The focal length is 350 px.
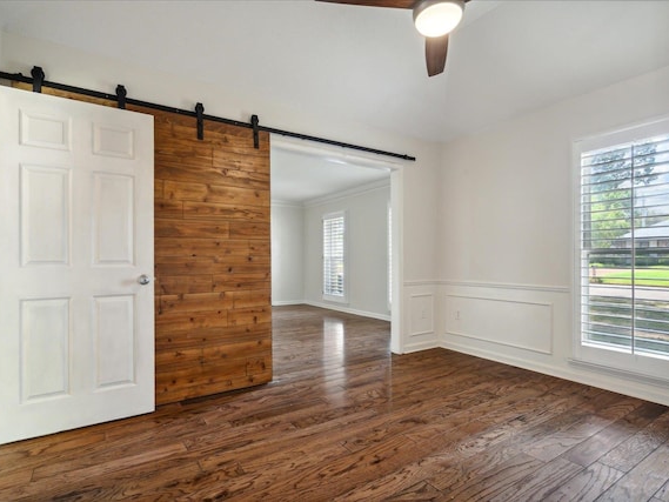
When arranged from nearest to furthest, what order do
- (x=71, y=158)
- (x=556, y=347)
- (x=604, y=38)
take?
(x=71, y=158)
(x=604, y=38)
(x=556, y=347)

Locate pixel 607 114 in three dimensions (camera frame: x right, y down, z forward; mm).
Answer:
(2339, -1170, 3078)

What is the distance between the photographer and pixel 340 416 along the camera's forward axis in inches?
98.5

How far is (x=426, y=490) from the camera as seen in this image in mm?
1705

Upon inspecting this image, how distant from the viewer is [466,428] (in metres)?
2.34

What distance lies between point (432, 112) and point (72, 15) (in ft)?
10.6

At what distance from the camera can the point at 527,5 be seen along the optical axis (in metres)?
2.63

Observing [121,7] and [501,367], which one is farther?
[501,367]

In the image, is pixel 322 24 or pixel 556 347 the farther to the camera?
pixel 556 347

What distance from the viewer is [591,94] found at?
3.17 metres

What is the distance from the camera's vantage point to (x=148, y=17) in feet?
7.93

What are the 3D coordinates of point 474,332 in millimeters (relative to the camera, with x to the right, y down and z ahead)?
(1627, 945, 4149)

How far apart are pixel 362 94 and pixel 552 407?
3.11m

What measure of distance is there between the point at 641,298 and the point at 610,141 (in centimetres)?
131

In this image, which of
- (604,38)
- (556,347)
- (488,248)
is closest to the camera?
(604,38)

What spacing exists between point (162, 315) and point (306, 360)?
173 centimetres

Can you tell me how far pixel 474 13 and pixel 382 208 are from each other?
3964 mm

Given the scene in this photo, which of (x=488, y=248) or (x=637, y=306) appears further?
(x=488, y=248)

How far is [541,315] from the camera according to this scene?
3.52 m

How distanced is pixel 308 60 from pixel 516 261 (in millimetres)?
2846

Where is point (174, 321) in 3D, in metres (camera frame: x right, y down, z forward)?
(-1.24, 0.55, 2.72)

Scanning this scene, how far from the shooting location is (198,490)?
1688 millimetres

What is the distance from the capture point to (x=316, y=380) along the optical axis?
3.26 m
